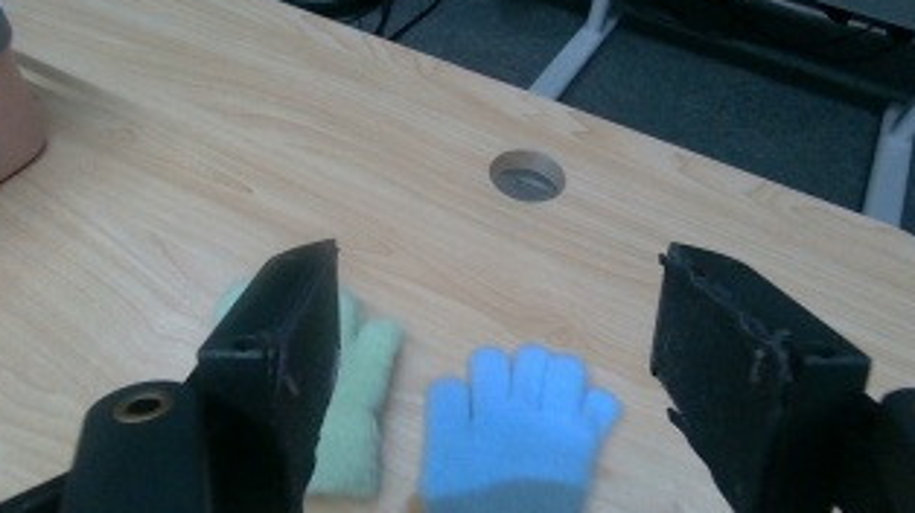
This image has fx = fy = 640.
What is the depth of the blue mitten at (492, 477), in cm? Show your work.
Actual size ≈ 7.0 cm
Opposite edges: (425, 471), (587, 486)
Size in the image = sqrt((587 - 425)^2 + (486 - 471)^2) = 163 px
Depth = focal length * actual size / size in the image = 640 * 7.0 / 163 = 27.5 cm
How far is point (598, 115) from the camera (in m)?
1.46
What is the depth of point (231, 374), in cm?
6.8
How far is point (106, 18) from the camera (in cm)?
49.4
